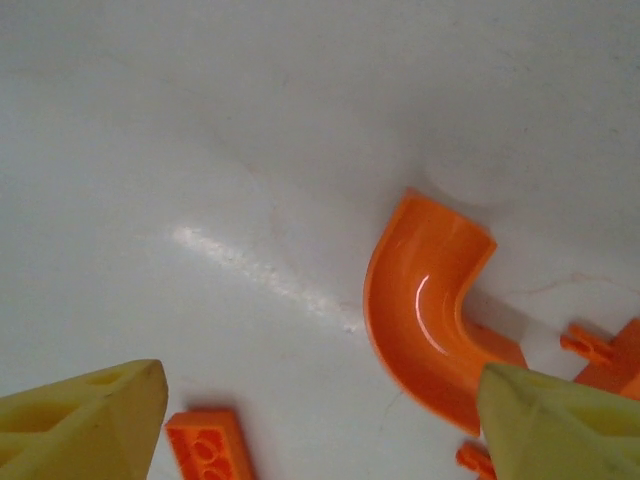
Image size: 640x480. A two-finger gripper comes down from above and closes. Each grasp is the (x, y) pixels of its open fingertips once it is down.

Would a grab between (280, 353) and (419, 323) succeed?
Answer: No

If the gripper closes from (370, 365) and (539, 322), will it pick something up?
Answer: Yes

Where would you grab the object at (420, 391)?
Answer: [[346, 329], [506, 292]]

